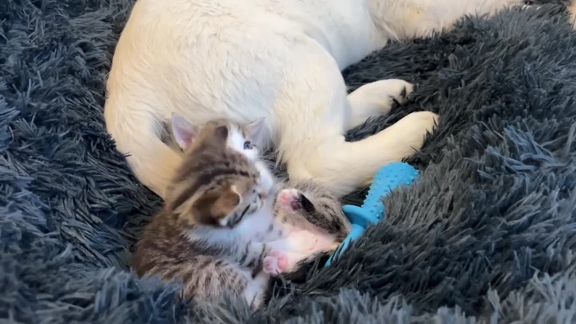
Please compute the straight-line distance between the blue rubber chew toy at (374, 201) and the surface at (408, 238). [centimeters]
approx. 8.1 cm
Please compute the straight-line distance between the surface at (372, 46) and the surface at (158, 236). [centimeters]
approx. 42.9 cm
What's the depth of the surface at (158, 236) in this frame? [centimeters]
approx. 71.2 cm
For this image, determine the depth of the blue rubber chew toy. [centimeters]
approx. 73.1 cm
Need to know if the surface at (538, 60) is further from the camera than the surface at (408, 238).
yes
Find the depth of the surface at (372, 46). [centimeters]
approx. 99.9 cm
